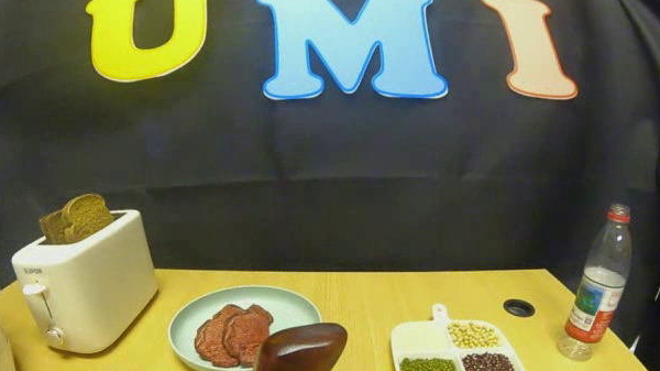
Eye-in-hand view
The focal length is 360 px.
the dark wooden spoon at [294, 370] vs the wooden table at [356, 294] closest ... dark wooden spoon
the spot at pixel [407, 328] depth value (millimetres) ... 428
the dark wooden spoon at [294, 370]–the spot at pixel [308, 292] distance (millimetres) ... 500
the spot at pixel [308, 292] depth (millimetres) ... 568
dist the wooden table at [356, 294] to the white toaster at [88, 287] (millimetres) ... 416
